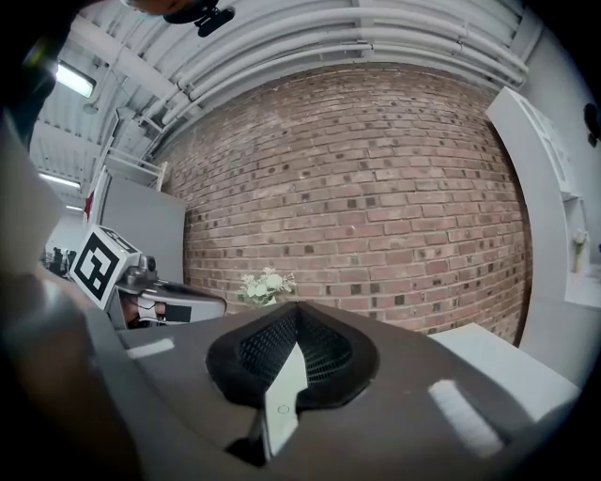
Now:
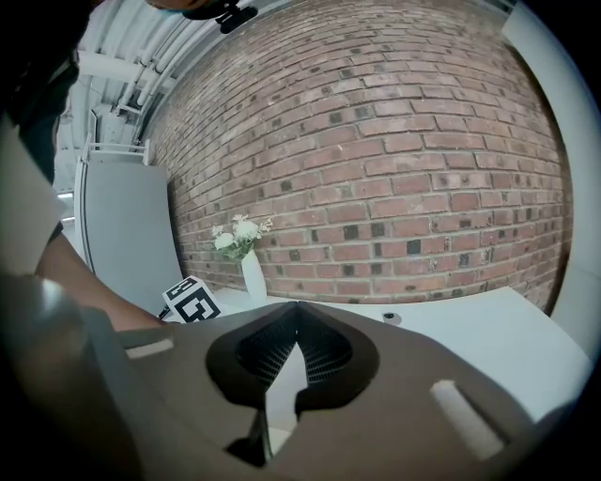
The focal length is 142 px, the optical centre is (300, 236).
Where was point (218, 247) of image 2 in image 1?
[250, 294]
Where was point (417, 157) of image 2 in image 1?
[405, 238]
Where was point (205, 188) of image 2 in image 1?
[228, 233]
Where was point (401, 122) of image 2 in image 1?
[397, 212]
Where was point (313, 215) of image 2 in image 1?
[328, 275]
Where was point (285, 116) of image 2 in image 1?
[313, 193]
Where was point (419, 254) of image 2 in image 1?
[403, 304]
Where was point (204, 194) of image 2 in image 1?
[226, 238]
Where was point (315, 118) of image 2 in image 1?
[336, 201]
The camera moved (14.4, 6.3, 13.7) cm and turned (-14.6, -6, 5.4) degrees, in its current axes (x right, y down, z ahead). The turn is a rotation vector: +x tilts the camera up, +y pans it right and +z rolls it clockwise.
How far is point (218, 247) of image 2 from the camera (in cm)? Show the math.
In image 1: (250, 294)
Lens distortion: too large to triangulate
Depth ≈ 40.9 cm
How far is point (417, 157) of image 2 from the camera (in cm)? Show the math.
In image 1: (405, 238)
Lens distortion: too large to triangulate
Depth ≈ 29.3 cm
